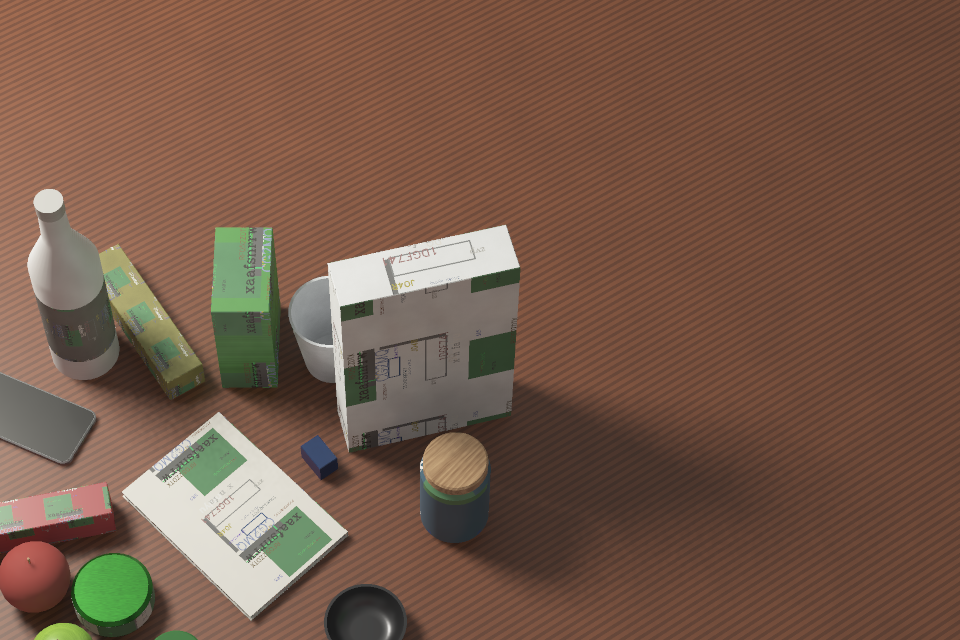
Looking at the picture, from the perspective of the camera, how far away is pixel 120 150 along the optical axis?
2.757 m

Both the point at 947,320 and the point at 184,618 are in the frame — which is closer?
the point at 184,618

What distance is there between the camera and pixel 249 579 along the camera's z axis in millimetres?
2459

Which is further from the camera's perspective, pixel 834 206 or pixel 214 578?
pixel 834 206

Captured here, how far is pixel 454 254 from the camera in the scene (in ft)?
7.623

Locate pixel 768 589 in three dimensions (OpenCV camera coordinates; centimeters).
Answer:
(30.9, 28.8, 247.7)

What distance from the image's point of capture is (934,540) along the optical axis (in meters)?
2.511

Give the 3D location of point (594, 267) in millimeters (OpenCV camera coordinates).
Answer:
(133, -61, 2685)

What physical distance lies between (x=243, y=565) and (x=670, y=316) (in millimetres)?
571

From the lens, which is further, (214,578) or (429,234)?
(429,234)

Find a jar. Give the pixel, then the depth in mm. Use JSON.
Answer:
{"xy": [454, 487], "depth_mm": 2391}

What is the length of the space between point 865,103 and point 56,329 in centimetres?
101.5

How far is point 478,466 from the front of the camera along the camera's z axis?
94.66 inches

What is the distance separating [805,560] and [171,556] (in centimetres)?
68.2

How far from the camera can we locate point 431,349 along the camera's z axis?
240.8cm

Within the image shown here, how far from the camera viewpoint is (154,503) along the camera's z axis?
2503 millimetres

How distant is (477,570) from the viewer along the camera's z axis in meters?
2.482

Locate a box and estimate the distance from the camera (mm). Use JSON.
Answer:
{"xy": [424, 337], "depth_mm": 2383}

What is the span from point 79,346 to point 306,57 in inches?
20.30
